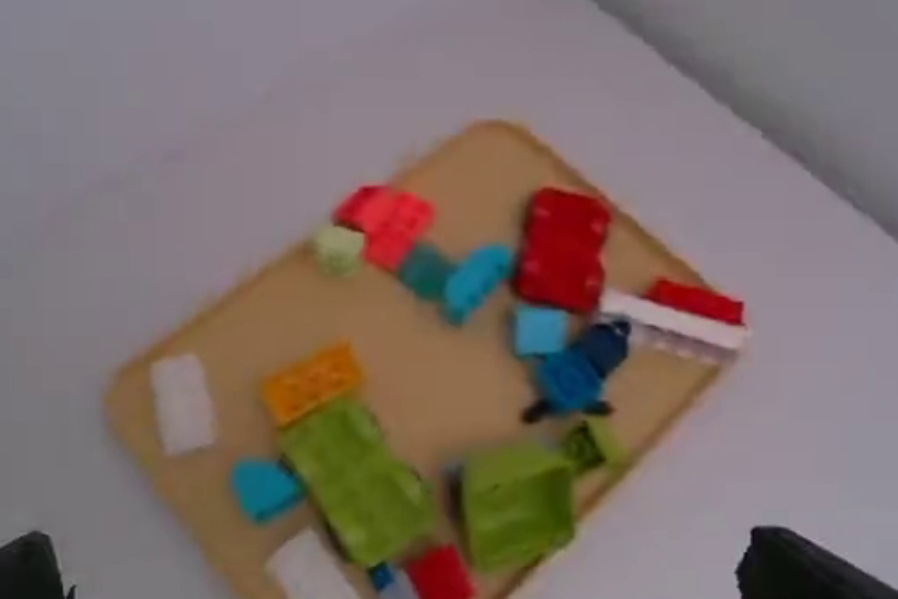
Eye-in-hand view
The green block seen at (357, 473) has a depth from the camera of 420mm.
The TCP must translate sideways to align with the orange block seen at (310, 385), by 58mm to the left.
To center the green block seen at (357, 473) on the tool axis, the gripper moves 28mm to the left and 198mm down.
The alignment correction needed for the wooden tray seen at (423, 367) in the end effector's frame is 14mm to the right and 170mm down.
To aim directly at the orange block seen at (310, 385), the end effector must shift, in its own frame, down.
